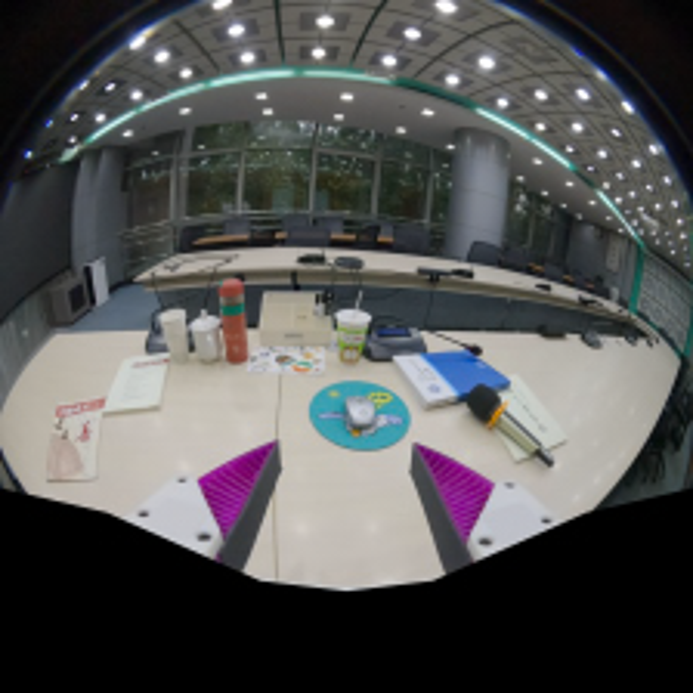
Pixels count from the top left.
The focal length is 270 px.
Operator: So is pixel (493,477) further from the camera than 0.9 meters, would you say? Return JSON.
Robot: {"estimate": false}
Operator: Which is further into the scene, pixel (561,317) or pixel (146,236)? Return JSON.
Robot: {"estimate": "pixel (146,236)"}
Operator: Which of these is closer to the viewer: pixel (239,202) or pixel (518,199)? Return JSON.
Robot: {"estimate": "pixel (239,202)"}
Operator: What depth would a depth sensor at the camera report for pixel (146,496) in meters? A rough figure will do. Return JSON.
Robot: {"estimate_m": 0.3}
